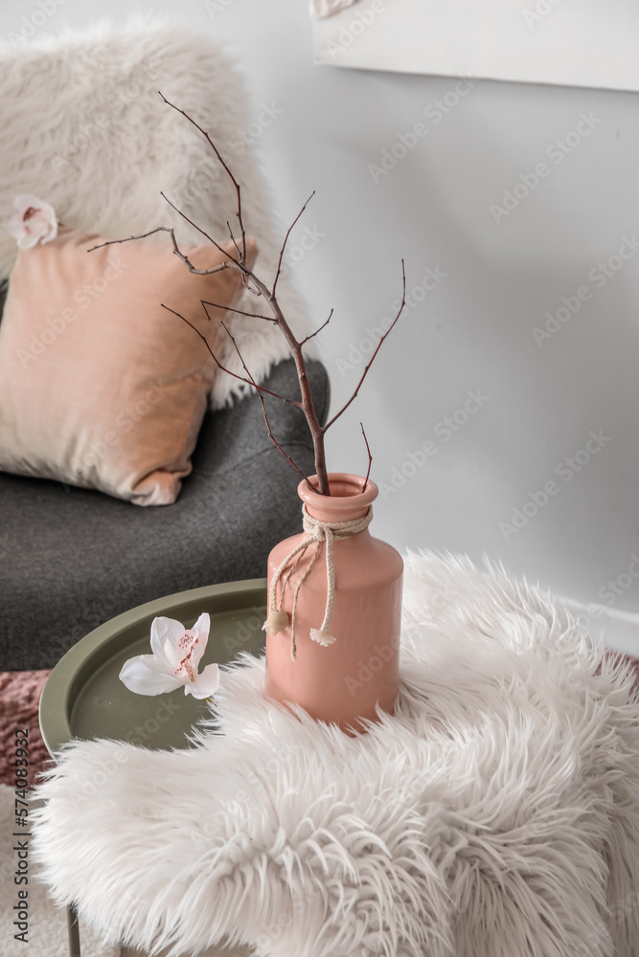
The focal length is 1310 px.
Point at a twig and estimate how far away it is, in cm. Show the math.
Pixel: (276, 318)
Endpoints: (158, 91), (365, 487)
Size in pixels = √((365 - 158)² + (487 - 91)²) = 447 px
Real size ≈ 39.0 cm
Depth = focal length × real size / size in pixels = 1310 × 39.0 / 447 = 114.3 cm
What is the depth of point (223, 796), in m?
1.11
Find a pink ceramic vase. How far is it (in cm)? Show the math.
Pixel: (353, 617)
Endpoints: (334, 723), (346, 474)
Size in pixels = √((346 - 334)² + (723 - 474)²) = 249 px
Real size ≈ 22.5 cm
Depth = focal length × real size / size in pixels = 1310 × 22.5 / 249 = 118.4 cm
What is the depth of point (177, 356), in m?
1.78
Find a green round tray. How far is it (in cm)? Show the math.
Pixel: (125, 637)
Endpoints: (43, 733), (265, 593)
Size in pixels = √((265 - 43)² + (733 - 593)²) = 262 px
Real size ≈ 26.7 cm
Depth = focal length × real size / size in pixels = 1310 × 26.7 / 262 = 133.5 cm
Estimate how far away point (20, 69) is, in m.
1.92
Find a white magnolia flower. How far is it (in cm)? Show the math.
Pixel: (172, 660)
Endpoints: (123, 683), (208, 639)
Size in pixels = √((208 - 123)² + (683 - 639)²) = 96 px
Real size ≈ 9.1 cm
Depth = focal length × real size / size in pixels = 1310 × 9.1 / 96 = 124.2 cm
